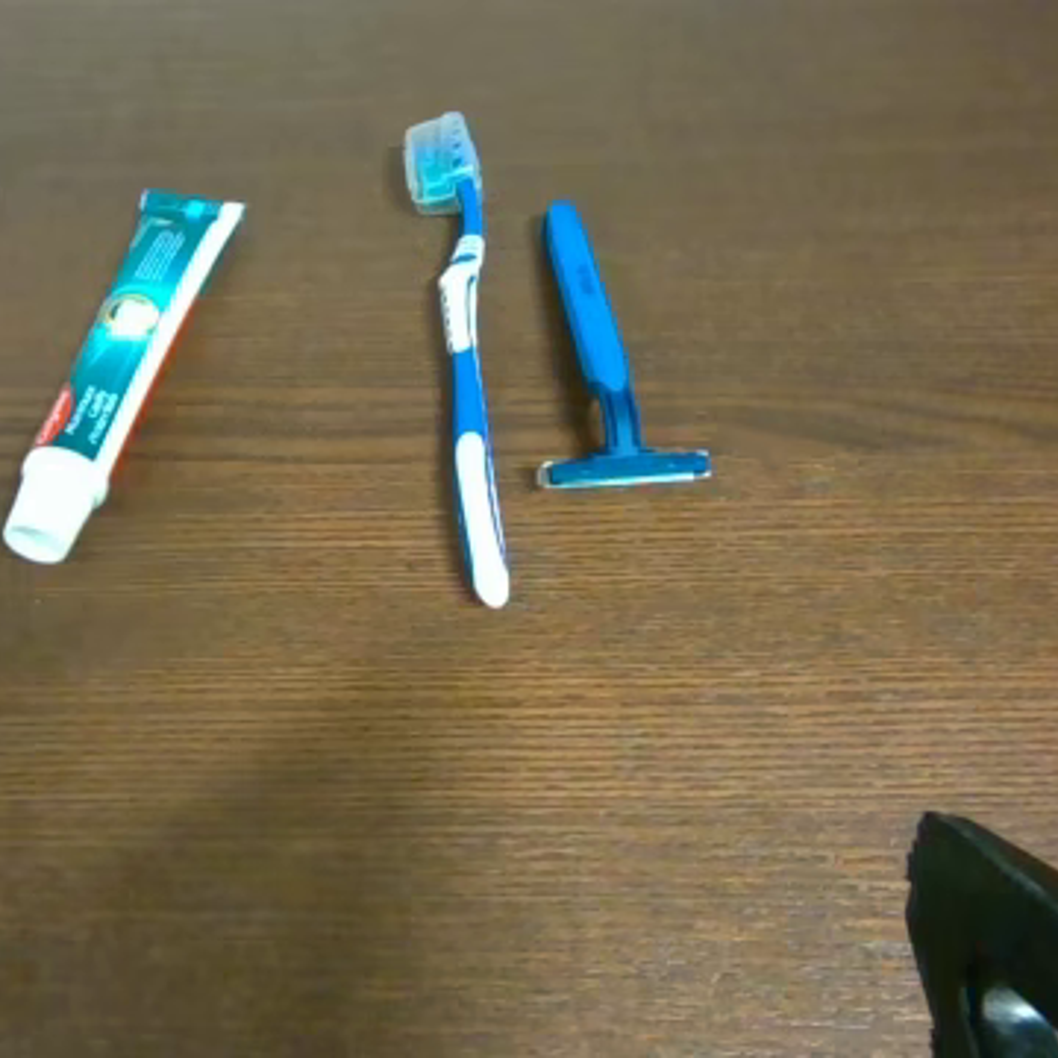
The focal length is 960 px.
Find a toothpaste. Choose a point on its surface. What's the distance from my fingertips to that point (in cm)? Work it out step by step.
Where the fingertips would meet: pixel (400, 875), depth ≈ 9.5 cm
Toothpaste: pixel (186, 224), depth ≈ 30.9 cm
Ahead = object depth - fingertip depth = 30.9 - 9.5 = 21.4 cm
Right of the fingertips ≈ -7.0 cm
Down from the fingertips ≈ -13.2 cm
Straight-line distance = √(ahead² + right² + down²) = √(21.4² + (-7.0)² + (-13.2)²) = 26.1 cm
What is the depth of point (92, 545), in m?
0.251
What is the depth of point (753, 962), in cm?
18.6
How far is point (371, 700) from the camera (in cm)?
22.2
